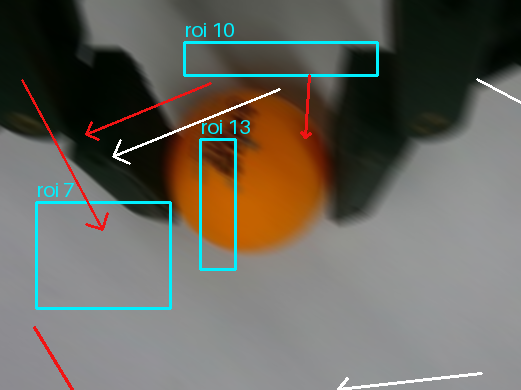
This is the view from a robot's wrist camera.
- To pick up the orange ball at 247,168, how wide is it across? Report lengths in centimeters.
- 3.3 centimetres.
